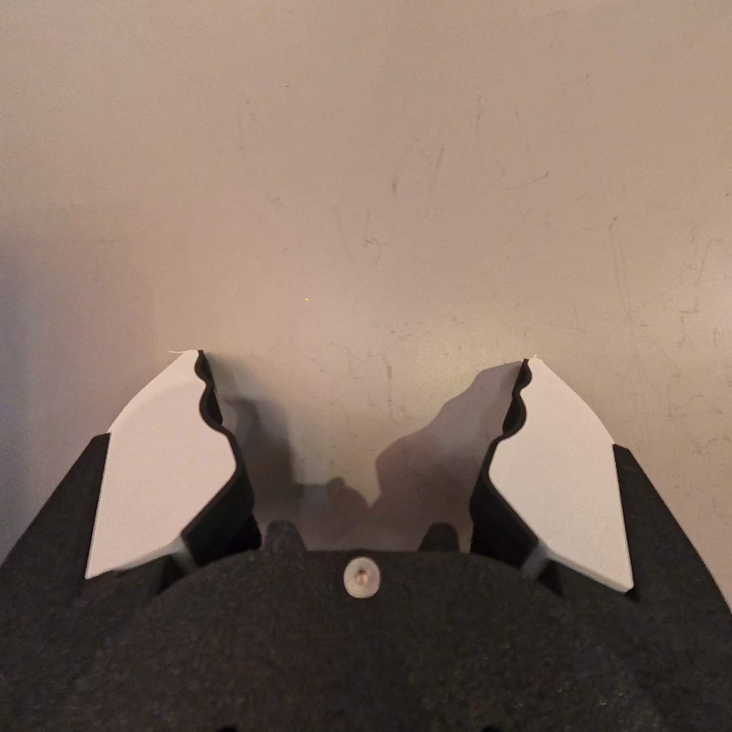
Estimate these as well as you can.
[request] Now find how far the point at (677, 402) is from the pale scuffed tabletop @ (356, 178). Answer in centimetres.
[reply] around 17.6 centimetres
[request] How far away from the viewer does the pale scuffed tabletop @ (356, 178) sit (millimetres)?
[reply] around 145 millimetres
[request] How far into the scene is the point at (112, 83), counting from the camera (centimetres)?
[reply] around 14.9 centimetres
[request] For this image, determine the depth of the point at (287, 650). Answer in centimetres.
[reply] around 4.2 centimetres
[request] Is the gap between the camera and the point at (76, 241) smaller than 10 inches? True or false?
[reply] true
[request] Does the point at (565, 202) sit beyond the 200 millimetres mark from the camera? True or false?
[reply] false
